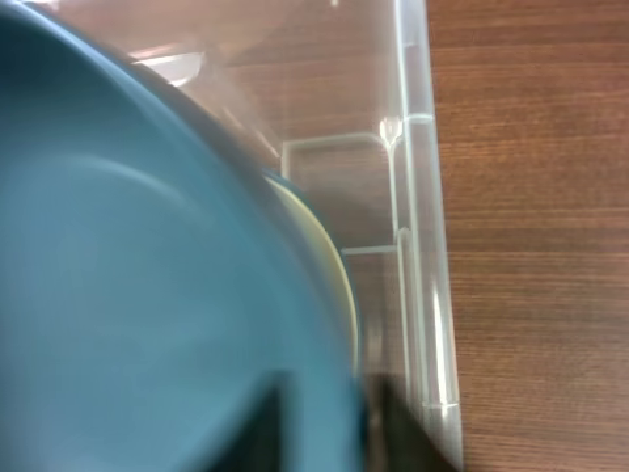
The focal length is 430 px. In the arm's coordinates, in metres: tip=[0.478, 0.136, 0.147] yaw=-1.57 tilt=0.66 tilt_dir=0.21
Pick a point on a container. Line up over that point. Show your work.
Container: pixel (303, 70)
Going straight down, the gripper lands at: (386, 351)
Error right in the picture ≈ -0.054 m
Error up in the picture ≈ 0.186 m
Picture right, in the arm's axes = (cos(yaw), sin(yaw)) = (cos(-1.57), sin(-1.57)) = (0.001, -1.000)
Picture up, in the arm's axes = (-sin(yaw), cos(yaw)) = (1.000, 0.001)
Move = error right * picture right + error up * picture up = -0.054 * (0.001, -1.000) + 0.186 * (1.000, 0.001) = (0.186, 0.054) m
Target = tip + move = (0.478, 0.136) + (0.186, 0.054) = (0.664, 0.190) m
Length of the move = sqrt(0.186^2 + 0.054^2) = 0.194 m
Lined up already (within 0.02 m)? 0.194 >= 0.02, so no
